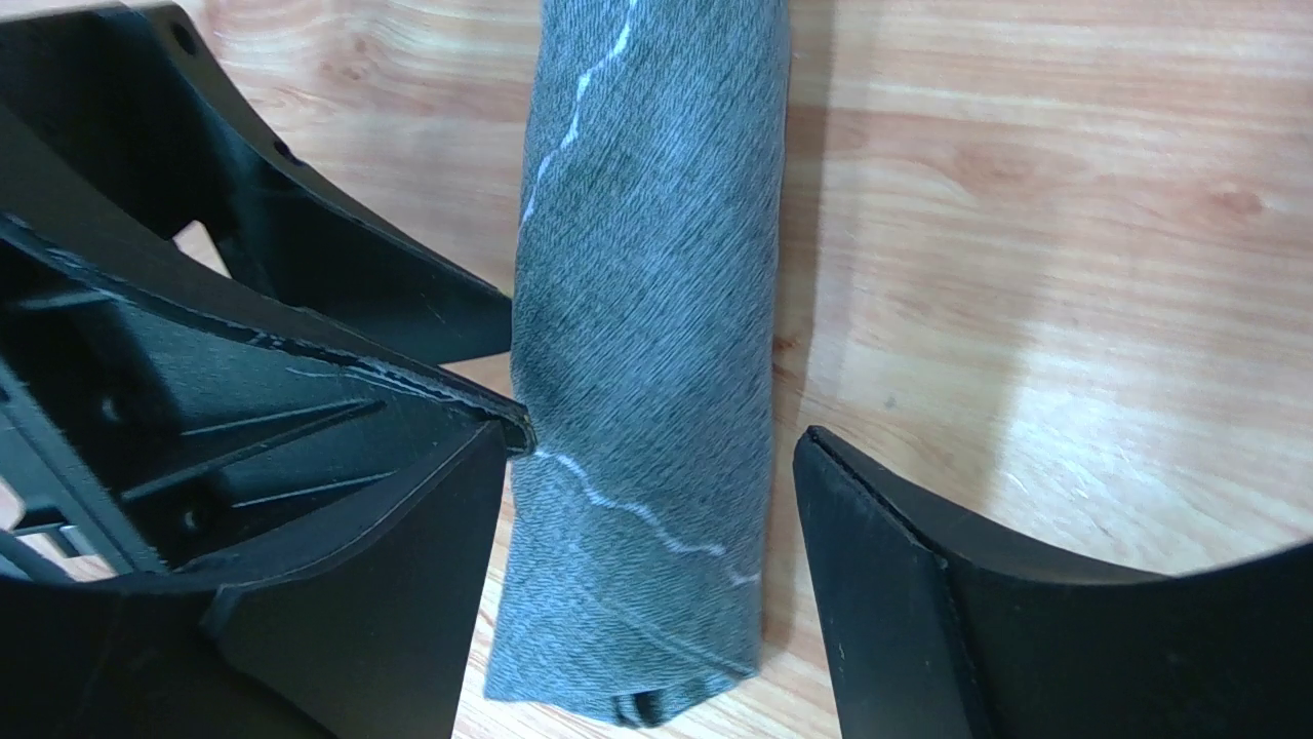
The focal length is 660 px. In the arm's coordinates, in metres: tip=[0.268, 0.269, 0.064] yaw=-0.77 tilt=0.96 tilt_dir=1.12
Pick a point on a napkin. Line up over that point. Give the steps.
Napkin: at (648, 385)
Where the gripper would land: (667, 437)
Gap right in the image ≈ -0.004 m
Gap up in the image ≈ 0.013 m
Image right, in the arm's axes = (cos(yaw), sin(yaw)) = (cos(-0.77), sin(-0.77)) = (0.718, -0.696)
Image up, in the arm's axes = (-sin(yaw), cos(yaw)) = (0.696, 0.718)
Move = gap right × image right + gap up × image up = -0.004 × (0.718, -0.696) + 0.013 × (0.696, 0.718) = (0.006, 0.012) m
Target = tip + move = (0.268, 0.269) + (0.006, 0.012) = (0.274, 0.281) m
Distance to move = √(0.006² + 0.012²) = 0.013 m
Lined up before moving (within 0.02 m)? 0.013 < 0.02, so yes
